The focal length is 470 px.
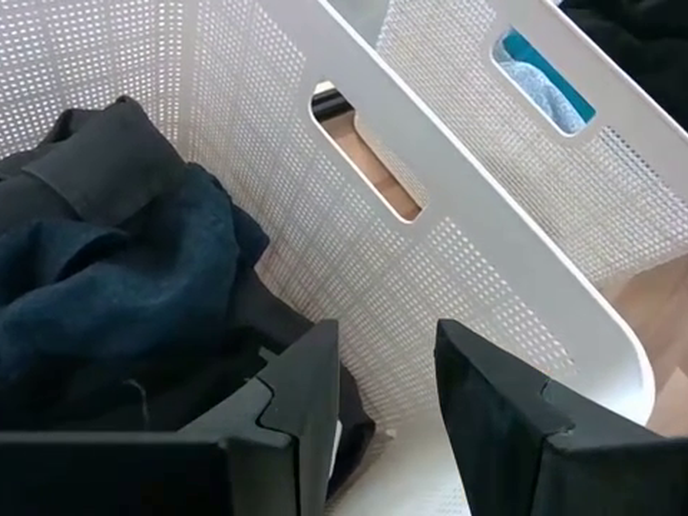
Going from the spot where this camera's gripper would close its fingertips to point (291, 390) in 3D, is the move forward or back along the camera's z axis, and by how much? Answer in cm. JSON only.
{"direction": "back", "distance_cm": 3.9}

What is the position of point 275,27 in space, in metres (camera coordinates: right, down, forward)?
(-0.033, -0.111, 0.225)

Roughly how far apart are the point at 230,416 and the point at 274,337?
0.20 meters

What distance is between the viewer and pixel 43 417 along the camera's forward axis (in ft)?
0.59

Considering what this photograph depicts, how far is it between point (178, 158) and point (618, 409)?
0.25 m

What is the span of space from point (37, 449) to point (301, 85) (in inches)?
8.65

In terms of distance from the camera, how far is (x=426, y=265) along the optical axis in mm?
224

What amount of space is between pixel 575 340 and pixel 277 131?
0.599ft

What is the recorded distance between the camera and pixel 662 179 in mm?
262

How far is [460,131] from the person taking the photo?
0.36 meters

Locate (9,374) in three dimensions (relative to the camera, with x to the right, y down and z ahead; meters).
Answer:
(-0.121, 0.042, 0.167)

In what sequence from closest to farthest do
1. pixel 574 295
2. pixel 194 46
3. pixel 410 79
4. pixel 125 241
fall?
pixel 574 295 → pixel 125 241 → pixel 194 46 → pixel 410 79

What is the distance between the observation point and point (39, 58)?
0.23 m

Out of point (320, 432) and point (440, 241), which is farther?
point (440, 241)

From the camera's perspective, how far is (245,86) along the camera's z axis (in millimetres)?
263

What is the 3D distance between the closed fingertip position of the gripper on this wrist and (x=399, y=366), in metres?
0.17

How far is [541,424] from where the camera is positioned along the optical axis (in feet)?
0.20

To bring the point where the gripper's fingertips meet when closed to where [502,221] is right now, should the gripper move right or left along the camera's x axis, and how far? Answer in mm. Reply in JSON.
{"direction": "right", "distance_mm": 51}

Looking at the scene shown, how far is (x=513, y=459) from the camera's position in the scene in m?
0.07

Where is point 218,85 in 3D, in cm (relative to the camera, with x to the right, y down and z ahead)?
(-7.6, -10.5, 28.2)

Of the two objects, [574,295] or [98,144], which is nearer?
[574,295]

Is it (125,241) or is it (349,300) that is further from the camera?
(349,300)

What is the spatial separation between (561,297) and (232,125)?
0.21 meters

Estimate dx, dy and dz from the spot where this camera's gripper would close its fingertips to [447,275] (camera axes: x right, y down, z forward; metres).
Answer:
(0.037, -0.012, 0.107)

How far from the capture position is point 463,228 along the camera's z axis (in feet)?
0.65

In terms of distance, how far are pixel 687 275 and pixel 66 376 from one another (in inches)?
24.62

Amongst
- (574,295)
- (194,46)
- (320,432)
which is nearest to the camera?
(320,432)
